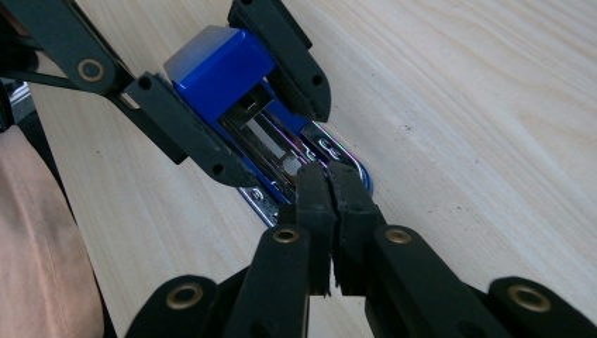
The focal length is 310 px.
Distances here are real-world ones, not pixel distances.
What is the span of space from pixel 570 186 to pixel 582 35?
8.9 centimetres

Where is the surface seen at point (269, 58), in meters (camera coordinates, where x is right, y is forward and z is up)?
(-0.008, 0.082, 0.030)

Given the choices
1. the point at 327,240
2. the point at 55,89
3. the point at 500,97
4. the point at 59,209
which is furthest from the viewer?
the point at 55,89

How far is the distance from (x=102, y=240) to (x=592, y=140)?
274 millimetres

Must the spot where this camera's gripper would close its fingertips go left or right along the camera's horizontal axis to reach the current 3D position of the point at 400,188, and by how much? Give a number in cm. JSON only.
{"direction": "right", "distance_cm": 4.5}

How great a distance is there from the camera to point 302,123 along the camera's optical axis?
167 millimetres

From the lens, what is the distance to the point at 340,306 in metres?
0.148

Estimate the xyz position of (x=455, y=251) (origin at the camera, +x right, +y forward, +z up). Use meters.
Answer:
(0.076, 0.147, -0.040)

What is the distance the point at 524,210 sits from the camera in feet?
0.481

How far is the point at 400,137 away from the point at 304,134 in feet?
0.175

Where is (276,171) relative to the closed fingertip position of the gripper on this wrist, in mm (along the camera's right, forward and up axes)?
(-20, 45, 5)

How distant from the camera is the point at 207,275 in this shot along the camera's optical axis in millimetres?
166

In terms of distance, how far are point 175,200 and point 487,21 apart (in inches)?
8.56

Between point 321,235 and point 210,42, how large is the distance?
0.061m

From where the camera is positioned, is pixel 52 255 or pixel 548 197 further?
pixel 52 255

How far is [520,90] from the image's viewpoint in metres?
0.166

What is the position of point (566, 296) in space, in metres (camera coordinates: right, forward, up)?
(0.117, 0.133, -0.056)

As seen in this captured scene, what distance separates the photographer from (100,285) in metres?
0.176

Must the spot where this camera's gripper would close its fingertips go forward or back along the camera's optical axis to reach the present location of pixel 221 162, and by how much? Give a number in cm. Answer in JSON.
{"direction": "back", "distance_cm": 2.8}

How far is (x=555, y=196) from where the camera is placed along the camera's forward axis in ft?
0.479

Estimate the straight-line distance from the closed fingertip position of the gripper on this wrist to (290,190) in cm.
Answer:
4.2

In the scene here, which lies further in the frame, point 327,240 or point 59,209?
point 59,209

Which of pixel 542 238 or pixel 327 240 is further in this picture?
pixel 542 238

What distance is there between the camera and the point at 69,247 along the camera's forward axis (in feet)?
0.607

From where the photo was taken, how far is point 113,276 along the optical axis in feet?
0.580

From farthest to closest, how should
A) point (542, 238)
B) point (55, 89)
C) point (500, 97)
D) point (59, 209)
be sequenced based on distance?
1. point (55, 89)
2. point (59, 209)
3. point (500, 97)
4. point (542, 238)
